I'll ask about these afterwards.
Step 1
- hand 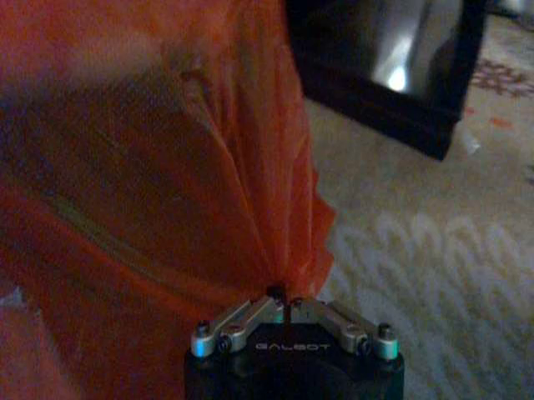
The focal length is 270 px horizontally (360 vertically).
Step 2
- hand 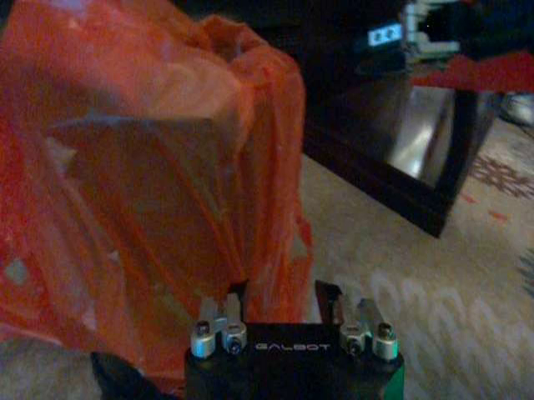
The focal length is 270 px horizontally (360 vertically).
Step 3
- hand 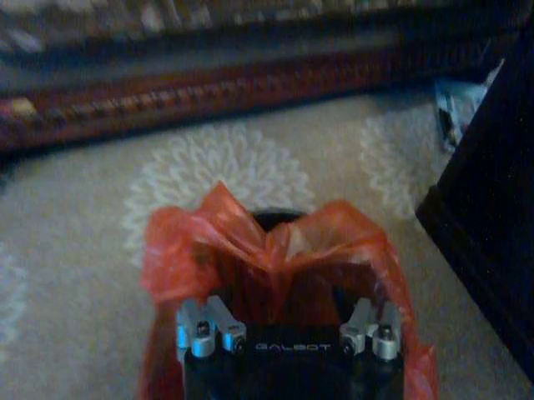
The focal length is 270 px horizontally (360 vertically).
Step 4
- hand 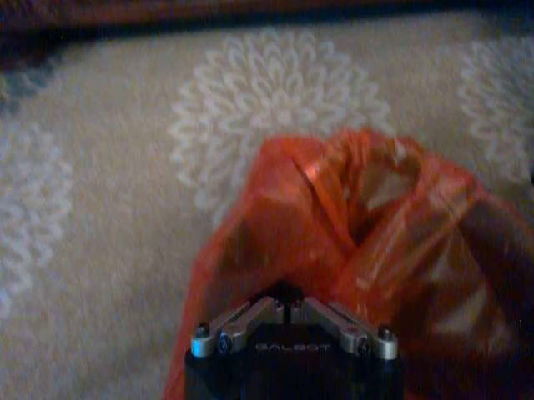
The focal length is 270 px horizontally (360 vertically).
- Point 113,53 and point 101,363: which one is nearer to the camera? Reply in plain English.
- Closer: point 101,363
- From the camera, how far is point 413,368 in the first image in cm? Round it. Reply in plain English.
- It's roughly 31 centimetres from the lens.
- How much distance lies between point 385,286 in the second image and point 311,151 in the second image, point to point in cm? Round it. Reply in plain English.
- About 36 centimetres, straight-line.
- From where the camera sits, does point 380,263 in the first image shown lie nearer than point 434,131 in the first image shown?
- yes
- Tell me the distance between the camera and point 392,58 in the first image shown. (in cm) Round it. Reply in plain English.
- Roughly 57 centimetres from the viewpoint.
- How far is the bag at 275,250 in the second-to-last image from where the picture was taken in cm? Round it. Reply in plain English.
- I'd say 23 centimetres.
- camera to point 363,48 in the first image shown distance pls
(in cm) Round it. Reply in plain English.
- Close to 58 centimetres.
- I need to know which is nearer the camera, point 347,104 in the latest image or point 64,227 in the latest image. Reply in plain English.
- Point 64,227 in the latest image is closest.
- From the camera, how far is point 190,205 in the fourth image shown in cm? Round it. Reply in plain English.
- Depth: 46 centimetres.
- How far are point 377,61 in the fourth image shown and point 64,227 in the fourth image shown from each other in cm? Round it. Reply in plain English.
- I'd say 67 centimetres.
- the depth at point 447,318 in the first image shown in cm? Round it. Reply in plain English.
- Close to 35 centimetres.
